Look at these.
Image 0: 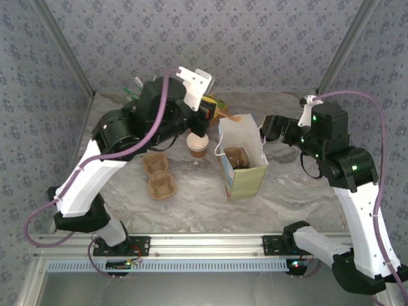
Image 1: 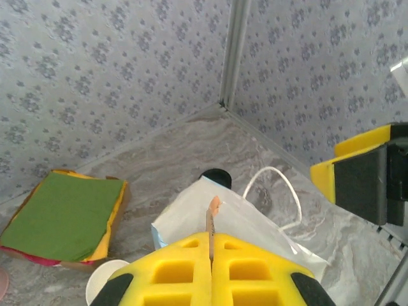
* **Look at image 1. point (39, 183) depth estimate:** 60.6 cm
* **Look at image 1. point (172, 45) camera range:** 69.5 cm
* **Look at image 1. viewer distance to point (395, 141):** 18.0 cm
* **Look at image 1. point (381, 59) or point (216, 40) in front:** point (381, 59)
